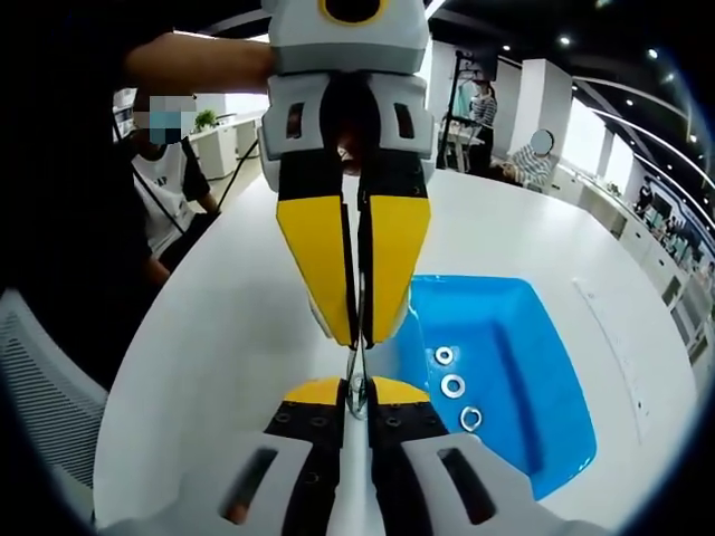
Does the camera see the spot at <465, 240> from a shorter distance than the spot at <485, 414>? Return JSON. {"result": false}
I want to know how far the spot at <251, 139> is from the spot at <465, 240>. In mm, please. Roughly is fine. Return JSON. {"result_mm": 4048}
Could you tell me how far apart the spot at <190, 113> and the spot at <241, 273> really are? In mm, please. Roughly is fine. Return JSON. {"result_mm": 4157}
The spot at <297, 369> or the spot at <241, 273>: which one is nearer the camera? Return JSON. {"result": "spot at <297, 369>"}
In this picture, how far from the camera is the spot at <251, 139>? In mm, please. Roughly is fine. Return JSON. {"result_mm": 3153}
